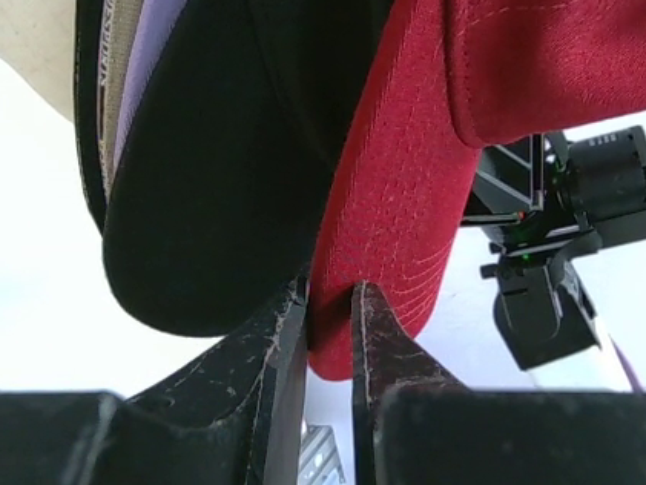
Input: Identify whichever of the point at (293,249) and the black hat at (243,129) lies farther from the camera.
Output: The point at (293,249).
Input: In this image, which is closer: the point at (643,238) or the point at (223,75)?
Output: The point at (223,75) is nearer.
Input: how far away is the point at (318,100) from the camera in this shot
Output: 14.1 cm, roughly.
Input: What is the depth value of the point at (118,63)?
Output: 13.0 cm, roughly.
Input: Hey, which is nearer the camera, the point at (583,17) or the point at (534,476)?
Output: the point at (534,476)
